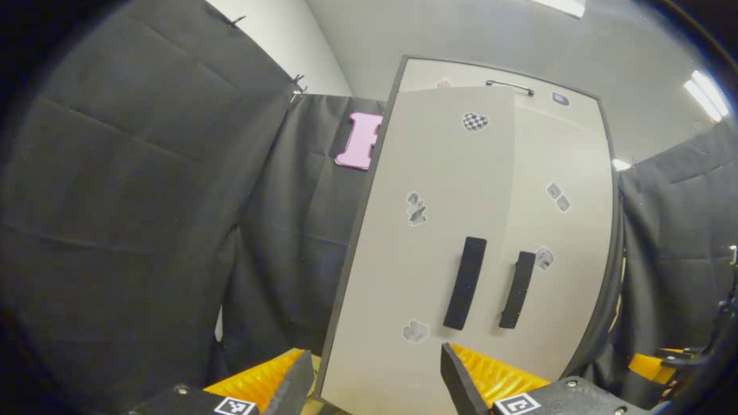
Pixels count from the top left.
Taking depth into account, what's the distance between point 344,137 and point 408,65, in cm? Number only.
65.1
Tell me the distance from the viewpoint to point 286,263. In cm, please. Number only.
100.8
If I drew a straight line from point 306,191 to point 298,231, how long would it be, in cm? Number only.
20.4
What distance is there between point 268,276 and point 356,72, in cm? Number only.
259.3
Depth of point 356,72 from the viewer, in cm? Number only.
250.4
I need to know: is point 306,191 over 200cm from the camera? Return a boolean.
False
